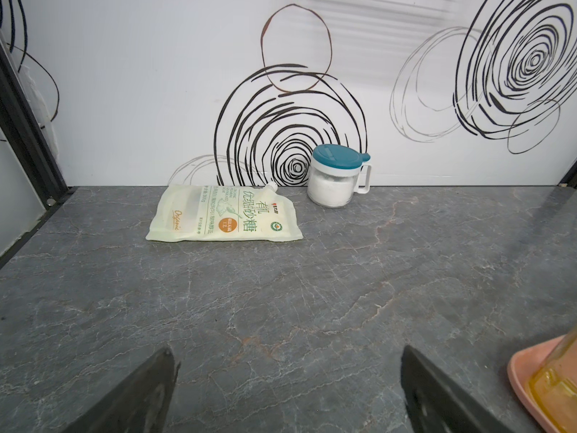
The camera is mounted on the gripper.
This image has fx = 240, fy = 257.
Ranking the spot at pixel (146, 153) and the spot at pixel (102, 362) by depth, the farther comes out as the spot at pixel (146, 153).
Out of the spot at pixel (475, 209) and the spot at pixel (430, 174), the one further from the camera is the spot at pixel (430, 174).
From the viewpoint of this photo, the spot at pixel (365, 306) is 27.3 centimeters away.
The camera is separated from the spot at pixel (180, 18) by 36.3 centimeters.
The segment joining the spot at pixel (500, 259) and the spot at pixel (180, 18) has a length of 58.5 centimeters.
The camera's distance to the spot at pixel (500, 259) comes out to 36.5 centimeters.
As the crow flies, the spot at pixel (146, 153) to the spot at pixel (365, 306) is 43.5 centimeters.
